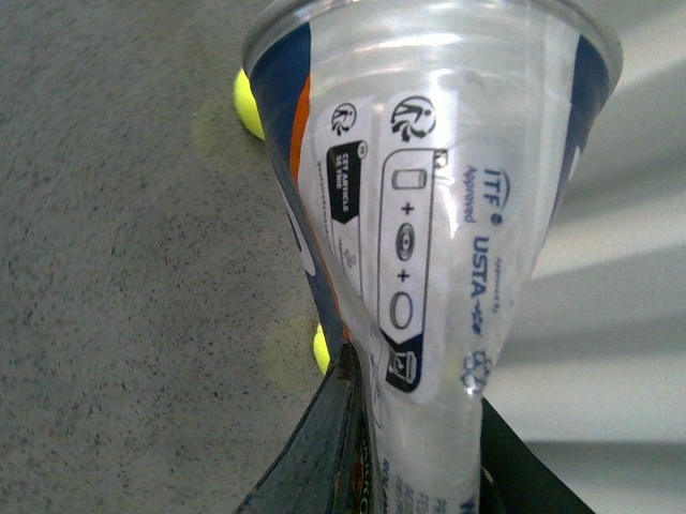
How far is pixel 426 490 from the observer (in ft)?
0.205

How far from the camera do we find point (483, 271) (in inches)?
2.48

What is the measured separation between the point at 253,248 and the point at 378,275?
269 mm

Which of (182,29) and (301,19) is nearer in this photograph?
(301,19)

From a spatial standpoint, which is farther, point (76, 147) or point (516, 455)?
point (76, 147)

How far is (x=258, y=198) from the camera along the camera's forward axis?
34.3cm

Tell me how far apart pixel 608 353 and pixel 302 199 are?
0.461m

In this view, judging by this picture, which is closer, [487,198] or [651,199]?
[487,198]

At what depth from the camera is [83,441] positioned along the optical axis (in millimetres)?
209

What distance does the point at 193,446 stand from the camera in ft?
0.817

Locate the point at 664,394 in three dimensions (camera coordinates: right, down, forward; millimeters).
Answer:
(308, 128, 406)

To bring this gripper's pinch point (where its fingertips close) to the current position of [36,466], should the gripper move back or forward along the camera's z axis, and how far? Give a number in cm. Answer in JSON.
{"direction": "forward", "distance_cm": 9.3}

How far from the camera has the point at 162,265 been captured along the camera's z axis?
266 mm

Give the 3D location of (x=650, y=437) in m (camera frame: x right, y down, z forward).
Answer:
(0.306, 0.175, 0.422)

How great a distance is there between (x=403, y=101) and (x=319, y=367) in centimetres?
28.7

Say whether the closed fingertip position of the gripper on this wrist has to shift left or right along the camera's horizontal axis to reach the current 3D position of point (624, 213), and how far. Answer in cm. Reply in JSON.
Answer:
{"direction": "right", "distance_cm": 24.7}

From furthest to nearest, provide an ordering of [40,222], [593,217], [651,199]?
[593,217] > [651,199] > [40,222]

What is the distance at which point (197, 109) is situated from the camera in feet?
1.055

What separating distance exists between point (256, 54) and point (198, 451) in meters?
0.237

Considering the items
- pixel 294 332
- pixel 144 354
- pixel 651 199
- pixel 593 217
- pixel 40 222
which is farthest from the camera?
pixel 593 217

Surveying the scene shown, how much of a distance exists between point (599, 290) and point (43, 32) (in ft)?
1.555

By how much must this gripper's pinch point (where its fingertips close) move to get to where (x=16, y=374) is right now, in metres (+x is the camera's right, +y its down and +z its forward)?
(-0.160, 0.030, 0.097)

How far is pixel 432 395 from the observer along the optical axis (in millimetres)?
62

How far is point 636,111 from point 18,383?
1.476 feet

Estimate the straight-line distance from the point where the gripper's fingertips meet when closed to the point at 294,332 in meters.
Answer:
0.238

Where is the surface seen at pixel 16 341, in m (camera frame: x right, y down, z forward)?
(-0.155, 0.037, 0.200)

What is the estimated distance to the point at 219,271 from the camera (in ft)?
0.970
